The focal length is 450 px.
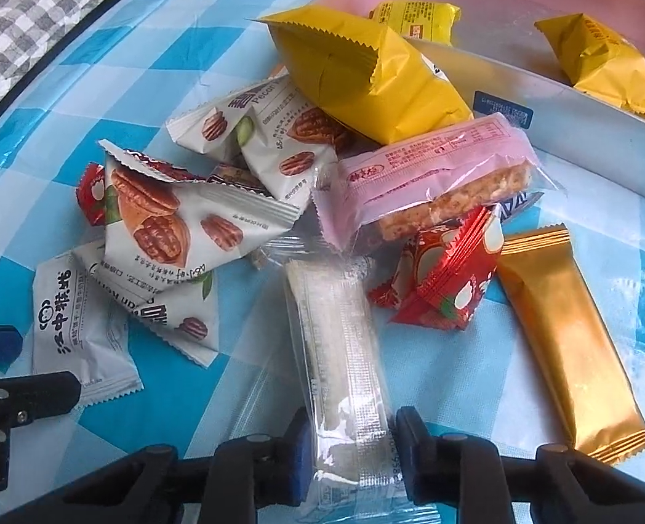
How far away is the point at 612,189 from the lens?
0.206 metres

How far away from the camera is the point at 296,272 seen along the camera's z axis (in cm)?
16.2

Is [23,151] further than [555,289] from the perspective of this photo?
Yes

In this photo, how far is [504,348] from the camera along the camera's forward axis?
0.169 meters

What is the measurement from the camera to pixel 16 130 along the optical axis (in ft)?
0.942

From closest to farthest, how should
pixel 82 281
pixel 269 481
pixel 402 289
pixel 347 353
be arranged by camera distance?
1. pixel 269 481
2. pixel 347 353
3. pixel 402 289
4. pixel 82 281

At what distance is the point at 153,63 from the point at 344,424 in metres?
0.297

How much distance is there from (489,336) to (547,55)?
0.221 meters

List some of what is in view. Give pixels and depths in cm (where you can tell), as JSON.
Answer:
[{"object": "long clear-wrapped white bar", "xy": [341, 343]}, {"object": "pink box", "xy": [636, 140], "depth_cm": 18.1}, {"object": "gold bar", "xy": [569, 343], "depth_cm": 15.8}, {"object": "pink-wrapped bar", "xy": [421, 183], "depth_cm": 16.7}, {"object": "big yellow packet", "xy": [365, 73], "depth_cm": 14.6}]

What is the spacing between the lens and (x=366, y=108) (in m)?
0.170

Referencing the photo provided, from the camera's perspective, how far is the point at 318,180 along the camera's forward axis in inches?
7.69

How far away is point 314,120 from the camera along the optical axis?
202 millimetres

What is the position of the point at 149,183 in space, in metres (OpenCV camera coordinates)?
(-0.064, -0.030, 0.161)

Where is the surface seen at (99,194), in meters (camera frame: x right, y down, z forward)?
(-0.108, -0.035, 0.203)

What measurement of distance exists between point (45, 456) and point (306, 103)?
198mm

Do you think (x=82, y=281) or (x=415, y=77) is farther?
(x=82, y=281)

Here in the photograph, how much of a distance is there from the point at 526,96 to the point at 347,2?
0.145 m

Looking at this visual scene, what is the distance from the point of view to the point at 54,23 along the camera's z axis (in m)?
0.328
